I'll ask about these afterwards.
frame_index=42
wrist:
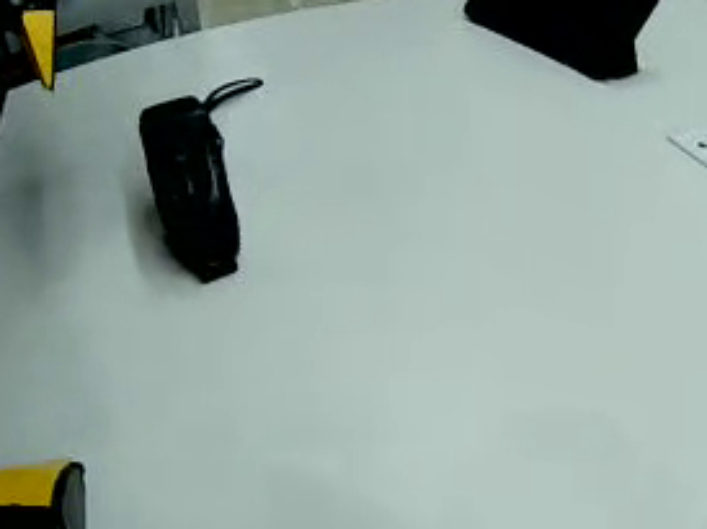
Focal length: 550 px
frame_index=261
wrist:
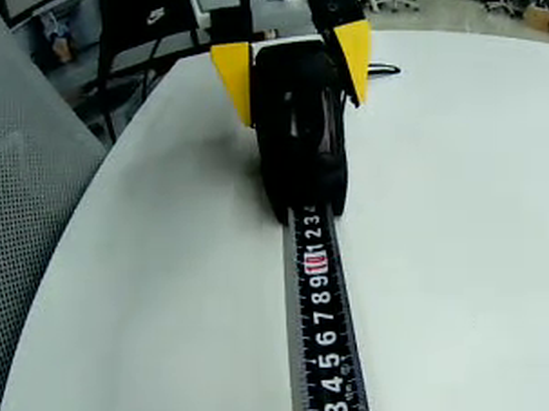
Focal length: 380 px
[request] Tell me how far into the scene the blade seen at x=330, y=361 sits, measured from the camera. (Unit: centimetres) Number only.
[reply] 13.1
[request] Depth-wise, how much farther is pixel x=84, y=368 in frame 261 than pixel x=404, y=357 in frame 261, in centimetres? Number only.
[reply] 2.1
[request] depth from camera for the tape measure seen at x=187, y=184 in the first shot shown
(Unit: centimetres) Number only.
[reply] 29.3
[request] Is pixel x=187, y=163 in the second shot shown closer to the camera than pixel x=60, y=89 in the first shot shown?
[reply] Yes.
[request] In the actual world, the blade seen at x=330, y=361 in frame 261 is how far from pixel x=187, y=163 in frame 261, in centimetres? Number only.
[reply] 19.5
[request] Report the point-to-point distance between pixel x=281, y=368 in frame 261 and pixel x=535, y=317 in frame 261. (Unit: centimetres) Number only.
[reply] 11.7
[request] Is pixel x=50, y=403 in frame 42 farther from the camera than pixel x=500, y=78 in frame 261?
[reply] No.
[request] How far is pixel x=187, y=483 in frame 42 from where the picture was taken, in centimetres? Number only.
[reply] 23.0
